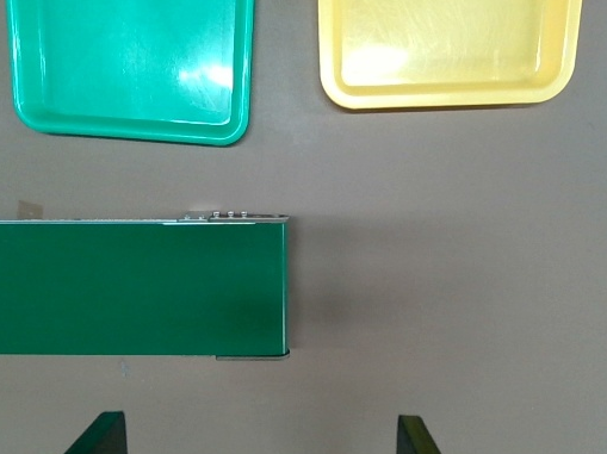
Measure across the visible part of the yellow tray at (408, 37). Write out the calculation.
True size ~ 26.6 cm
Edges: (320, 39), (576, 39)
Size in the image = 576 - 320 = 256 px
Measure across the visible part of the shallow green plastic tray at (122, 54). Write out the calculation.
True size ~ 25.3 cm
Edges: (11, 58), (249, 58)
Size in the image = 249 - 11 = 238 px
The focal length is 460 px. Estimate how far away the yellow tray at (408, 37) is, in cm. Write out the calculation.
Depth = focal length * true size / size in the image = 460 * 26.6 / 256 = 47.8 cm
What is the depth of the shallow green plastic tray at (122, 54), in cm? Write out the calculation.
Depth = focal length * true size / size in the image = 460 * 25.3 / 238 = 48.9 cm
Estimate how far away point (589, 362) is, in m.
0.589
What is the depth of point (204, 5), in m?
0.491
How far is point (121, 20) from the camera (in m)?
0.495
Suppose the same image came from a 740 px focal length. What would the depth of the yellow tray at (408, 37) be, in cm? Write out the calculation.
Depth = focal length * true size / size in the image = 740 * 26.6 / 256 = 76.9 cm
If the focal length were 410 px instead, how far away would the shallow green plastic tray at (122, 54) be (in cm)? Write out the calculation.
Depth = focal length * true size / size in the image = 410 * 25.3 / 238 = 43.6 cm
